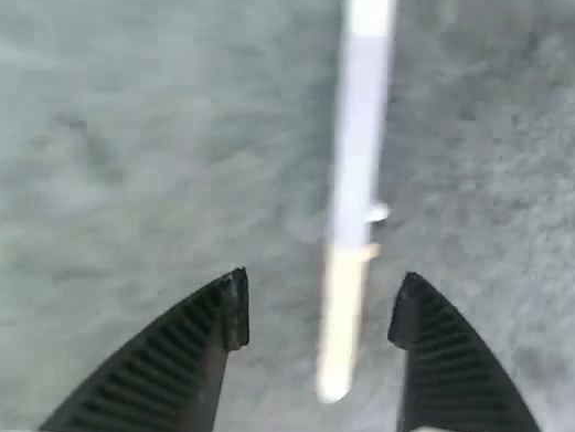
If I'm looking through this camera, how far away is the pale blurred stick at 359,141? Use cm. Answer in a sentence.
The camera is separated from the pale blurred stick at 359,141 by 13.5 cm.

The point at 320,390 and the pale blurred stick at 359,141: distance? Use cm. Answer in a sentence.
The actual distance between the point at 320,390 and the pale blurred stick at 359,141 is close to 9.8 cm.

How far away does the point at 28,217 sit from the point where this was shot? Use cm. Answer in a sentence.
Measured from the camera, the point at 28,217 is 16.0 cm away.

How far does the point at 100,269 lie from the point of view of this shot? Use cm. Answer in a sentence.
The depth of the point at 100,269 is 16.7 cm.

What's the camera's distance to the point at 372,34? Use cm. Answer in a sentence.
The camera's distance to the point at 372,34 comes out to 12.5 cm.

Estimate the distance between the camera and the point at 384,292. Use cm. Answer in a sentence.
Judging by eye, the point at 384,292 is 16.6 cm from the camera.

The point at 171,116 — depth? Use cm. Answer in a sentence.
The point at 171,116 is at a depth of 14.4 cm.

